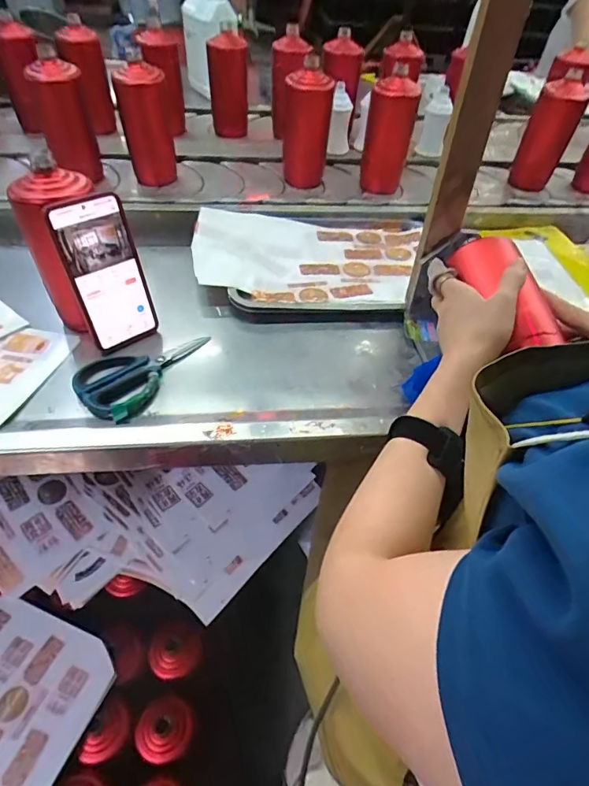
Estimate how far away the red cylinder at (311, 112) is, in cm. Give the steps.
Opposite edges: (312, 51), (300, 189)
True size ≈ 25.5 cm
Apparent size = √((312 - 300)² + (189 - 51)²) = 139 px
Focal length ≈ 450 px
Depth = focal length × true size / apparent size = 450 × 25.5 / 139 = 82.6 cm
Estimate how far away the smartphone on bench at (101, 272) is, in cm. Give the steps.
Opposite edges: (78, 198), (131, 344)
True size ≈ 17.5 cm
Apparent size = √((131 - 78)² + (344 - 198)²) = 155 px
Depth = focal length × true size / apparent size = 450 × 17.5 / 155 = 50.8 cm
